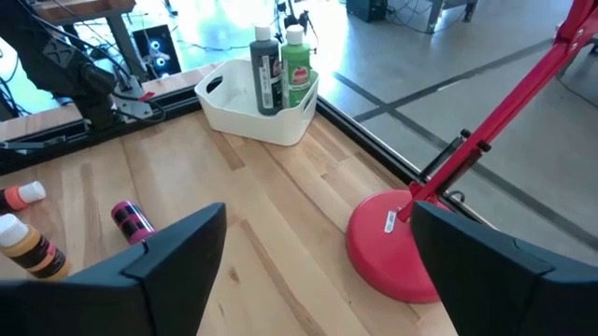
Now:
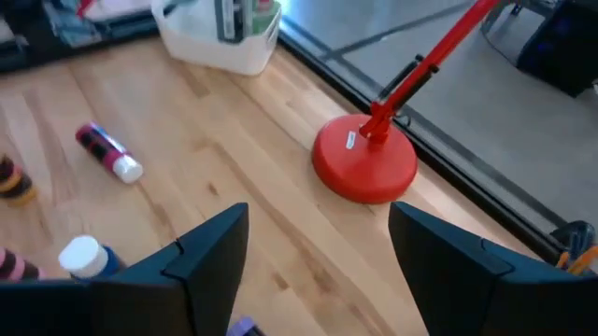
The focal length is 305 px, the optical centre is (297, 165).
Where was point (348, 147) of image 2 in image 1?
[387, 230]
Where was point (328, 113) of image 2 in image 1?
[367, 187]
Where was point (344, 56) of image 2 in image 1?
[398, 109]
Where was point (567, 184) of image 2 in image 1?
out of view
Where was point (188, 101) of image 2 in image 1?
[222, 174]
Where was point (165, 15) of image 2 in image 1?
[209, 91]
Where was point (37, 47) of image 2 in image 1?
[98, 125]
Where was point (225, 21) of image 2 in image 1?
[264, 93]
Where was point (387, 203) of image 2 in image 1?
[433, 305]
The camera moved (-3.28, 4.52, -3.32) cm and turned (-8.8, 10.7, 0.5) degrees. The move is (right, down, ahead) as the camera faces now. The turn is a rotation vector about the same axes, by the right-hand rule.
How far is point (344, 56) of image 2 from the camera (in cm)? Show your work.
In image 1: (398, 109)
Lens distortion: small
Corrected for the turn = (398, 109) rotated by (8.8, -10.7, -0.5) degrees = (340, 62)
Parallax in y = 62 - 56 = 6 px, too small to triangulate
Depth by eye ~ 210.7 cm
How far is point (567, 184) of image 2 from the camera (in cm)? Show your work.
In image 1: out of view, so can't triangulate
Depth by eye ~ 159.3 cm
